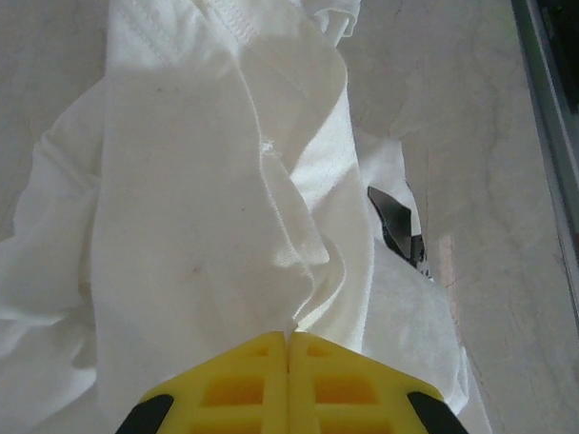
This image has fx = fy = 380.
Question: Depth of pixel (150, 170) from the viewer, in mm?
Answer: 133

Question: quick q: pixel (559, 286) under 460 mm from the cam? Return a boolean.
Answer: true

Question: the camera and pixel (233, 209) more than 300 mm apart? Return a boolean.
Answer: false

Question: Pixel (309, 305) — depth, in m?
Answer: 0.107

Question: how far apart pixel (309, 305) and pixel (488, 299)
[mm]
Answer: 183

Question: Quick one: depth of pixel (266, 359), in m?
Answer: 0.077

